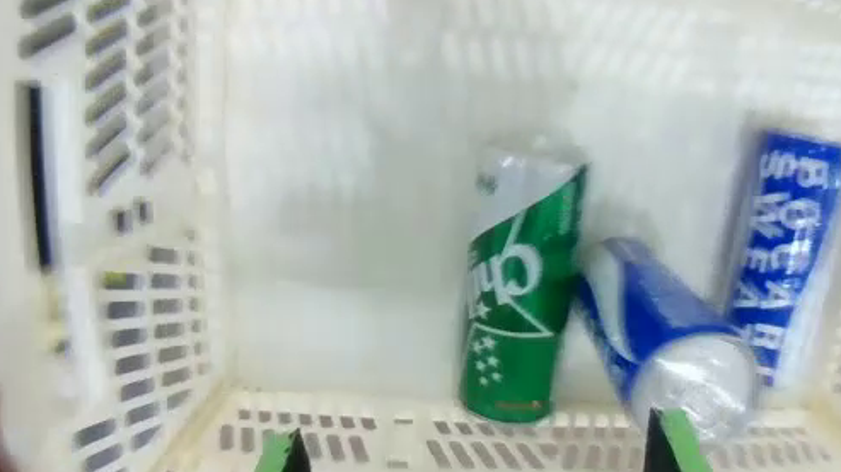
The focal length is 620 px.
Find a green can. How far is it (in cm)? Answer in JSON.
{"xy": [521, 268], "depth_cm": 28.3}
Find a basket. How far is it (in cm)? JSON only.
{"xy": [207, 84], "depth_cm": 28.1}
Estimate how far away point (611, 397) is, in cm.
34.5
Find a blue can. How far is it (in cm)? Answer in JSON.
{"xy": [799, 174], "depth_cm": 26.1}
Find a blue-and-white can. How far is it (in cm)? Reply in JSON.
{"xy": [672, 353], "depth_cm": 19.9}
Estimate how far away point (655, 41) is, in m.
0.28
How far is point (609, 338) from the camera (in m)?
0.24
